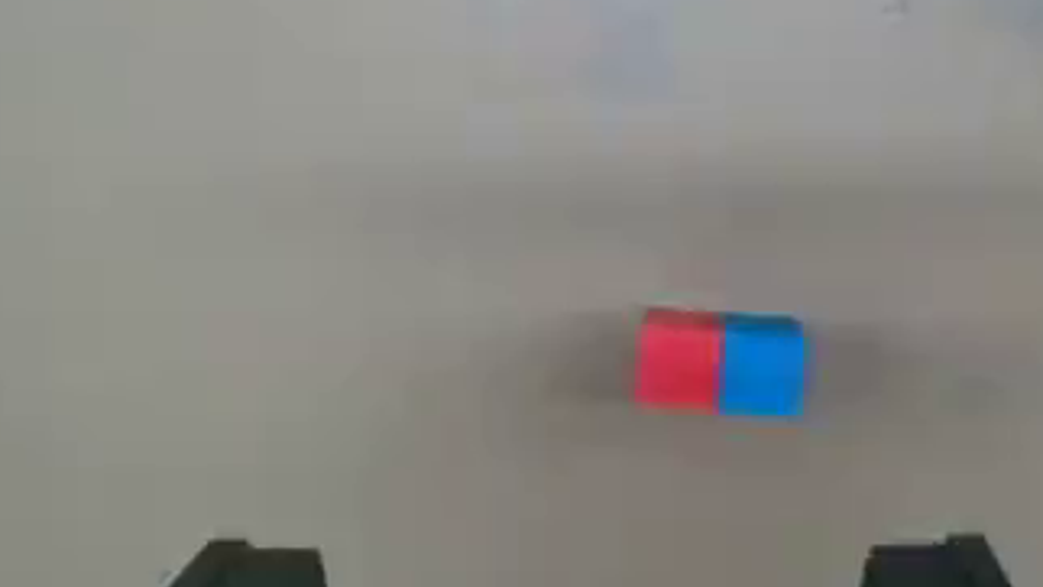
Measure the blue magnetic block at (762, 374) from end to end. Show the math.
Actual span ≈ 4.1 cm
Edge pixels: (762, 319), (762, 416)
Apparent span = 416 - 319 = 97 px
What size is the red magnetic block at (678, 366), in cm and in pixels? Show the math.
Actual span ≈ 3.9 cm
Edge pixels: (676, 407), (683, 313)
Apparent span = sqrt((683 - 676)^2 + (407 - 313)^2) = 94 px
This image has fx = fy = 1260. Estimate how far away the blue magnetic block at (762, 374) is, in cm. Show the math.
Depth = focal length * actual span / apparent span = 1260 * 4.1 / 97 = 53.3 cm
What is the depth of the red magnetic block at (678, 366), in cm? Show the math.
Depth = focal length * actual span / apparent span = 1260 * 3.9 / 94 = 52.3 cm
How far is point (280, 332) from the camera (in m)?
0.558
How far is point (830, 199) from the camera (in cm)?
55.0
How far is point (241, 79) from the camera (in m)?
0.542
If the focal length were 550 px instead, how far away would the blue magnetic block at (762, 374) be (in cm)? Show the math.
Depth = focal length * actual span / apparent span = 550 * 4.1 / 97 = 23.2 cm
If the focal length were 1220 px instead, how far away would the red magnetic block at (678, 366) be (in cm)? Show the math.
Depth = focal length * actual span / apparent span = 1220 * 3.9 / 94 = 50.6 cm
